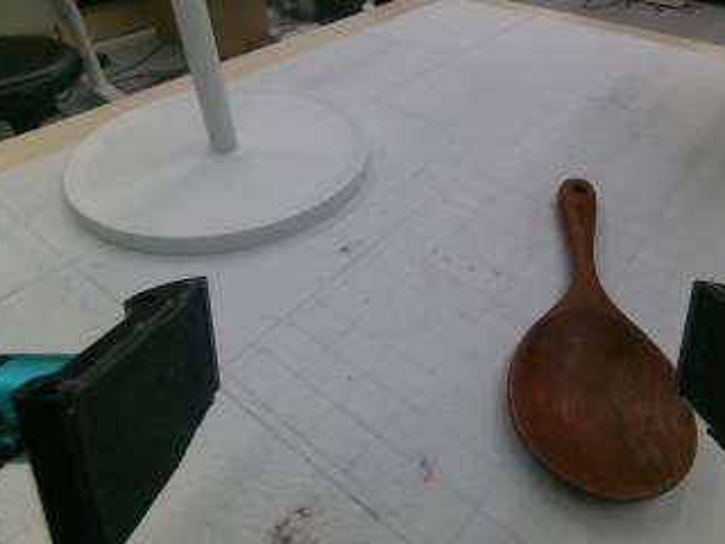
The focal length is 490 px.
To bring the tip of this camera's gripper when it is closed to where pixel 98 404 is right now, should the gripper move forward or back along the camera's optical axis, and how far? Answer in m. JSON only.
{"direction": "back", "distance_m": 0.053}

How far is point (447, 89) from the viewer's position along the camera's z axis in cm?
44.8

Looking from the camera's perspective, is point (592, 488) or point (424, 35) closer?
point (592, 488)

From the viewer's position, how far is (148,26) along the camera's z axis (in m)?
2.387

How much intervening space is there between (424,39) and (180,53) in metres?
1.972

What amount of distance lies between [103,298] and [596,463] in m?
0.248

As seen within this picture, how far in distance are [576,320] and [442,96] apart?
0.916ft

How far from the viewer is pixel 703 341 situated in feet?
0.282

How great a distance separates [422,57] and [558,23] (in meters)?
0.212

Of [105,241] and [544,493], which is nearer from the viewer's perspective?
[544,493]

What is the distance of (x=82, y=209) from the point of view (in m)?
0.308

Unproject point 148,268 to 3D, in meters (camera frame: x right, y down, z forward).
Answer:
(-0.119, -0.002, 0.283)

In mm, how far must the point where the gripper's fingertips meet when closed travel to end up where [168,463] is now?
63

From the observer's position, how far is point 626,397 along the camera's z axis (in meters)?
0.201

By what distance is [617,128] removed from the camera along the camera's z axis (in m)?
0.392

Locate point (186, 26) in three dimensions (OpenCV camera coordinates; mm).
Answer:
(-105, -148, 302)

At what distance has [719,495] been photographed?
179 mm

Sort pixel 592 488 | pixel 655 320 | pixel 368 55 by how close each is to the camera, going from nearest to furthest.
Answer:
pixel 592 488, pixel 655 320, pixel 368 55

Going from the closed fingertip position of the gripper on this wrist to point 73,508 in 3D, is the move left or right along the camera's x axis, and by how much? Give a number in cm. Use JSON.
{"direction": "left", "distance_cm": 5.1}

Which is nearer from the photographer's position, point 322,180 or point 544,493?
point 544,493

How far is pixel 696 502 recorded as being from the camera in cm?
17.8

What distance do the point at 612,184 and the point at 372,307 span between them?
203mm

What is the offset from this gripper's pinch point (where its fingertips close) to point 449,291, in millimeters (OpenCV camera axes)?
(30, 3, 150)

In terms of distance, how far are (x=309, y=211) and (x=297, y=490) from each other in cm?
16.5

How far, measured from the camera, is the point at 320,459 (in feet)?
0.648

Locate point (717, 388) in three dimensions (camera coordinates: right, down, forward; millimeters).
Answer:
(63, 21, 83)

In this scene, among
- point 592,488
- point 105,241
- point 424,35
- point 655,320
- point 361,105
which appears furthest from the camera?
point 424,35
